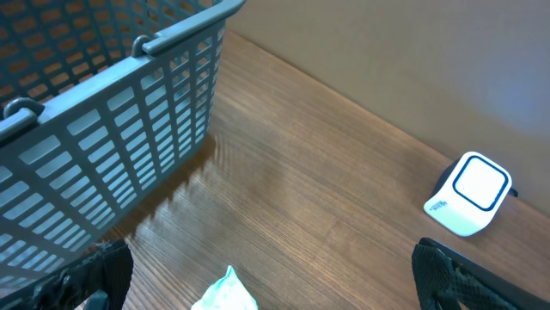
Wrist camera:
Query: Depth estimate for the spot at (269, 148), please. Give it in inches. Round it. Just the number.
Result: 21
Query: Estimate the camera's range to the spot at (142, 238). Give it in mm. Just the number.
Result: 405
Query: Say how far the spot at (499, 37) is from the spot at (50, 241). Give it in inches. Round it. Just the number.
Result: 26
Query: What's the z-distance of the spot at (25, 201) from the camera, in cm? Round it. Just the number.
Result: 22
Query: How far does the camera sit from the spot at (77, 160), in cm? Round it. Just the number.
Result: 24
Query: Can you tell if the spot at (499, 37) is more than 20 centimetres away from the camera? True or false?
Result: true
